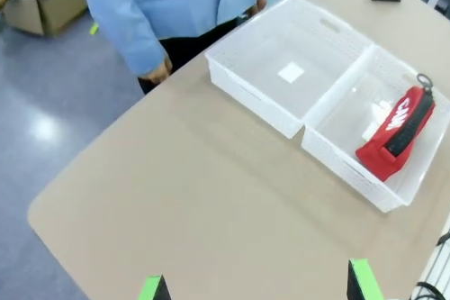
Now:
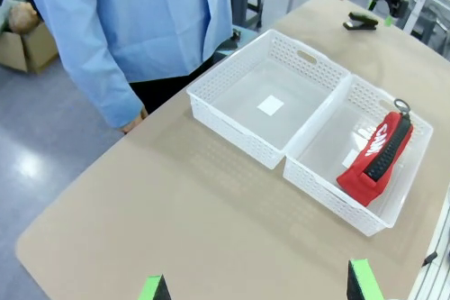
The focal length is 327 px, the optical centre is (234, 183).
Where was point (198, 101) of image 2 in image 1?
[216, 65]
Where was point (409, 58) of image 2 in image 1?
[434, 33]
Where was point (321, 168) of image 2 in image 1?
[341, 139]
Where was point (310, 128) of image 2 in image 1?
[331, 98]
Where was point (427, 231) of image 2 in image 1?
[443, 212]
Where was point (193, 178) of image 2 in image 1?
[210, 145]
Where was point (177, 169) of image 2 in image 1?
[194, 135]
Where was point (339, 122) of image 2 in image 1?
[360, 93]
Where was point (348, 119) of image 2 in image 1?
[370, 91]
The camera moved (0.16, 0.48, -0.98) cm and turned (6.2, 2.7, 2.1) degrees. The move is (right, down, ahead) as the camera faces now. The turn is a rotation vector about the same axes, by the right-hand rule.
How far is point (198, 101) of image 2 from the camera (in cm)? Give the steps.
Same point in image 1: (216, 65)
Lens distortion: too large to triangulate
Depth ≈ 57.0 cm
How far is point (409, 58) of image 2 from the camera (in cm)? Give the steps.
Same point in image 1: (434, 33)
Lens distortion: too large to triangulate
Depth ≈ 84.9 cm
